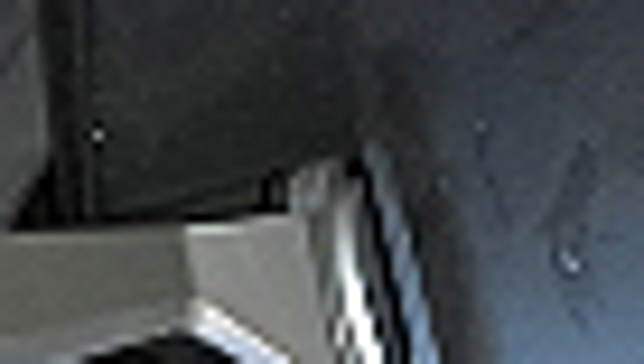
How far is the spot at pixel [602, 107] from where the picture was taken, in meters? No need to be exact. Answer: Its depth is about 0.39 meters.
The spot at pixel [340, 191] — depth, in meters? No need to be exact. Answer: That's 0.35 meters.
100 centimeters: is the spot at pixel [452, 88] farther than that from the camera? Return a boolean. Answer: False
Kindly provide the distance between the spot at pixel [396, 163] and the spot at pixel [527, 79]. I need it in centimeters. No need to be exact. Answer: ~7 centimeters
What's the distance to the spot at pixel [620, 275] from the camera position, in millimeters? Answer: Its depth is about 376 millimeters.
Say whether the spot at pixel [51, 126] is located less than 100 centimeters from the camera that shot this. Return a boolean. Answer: True
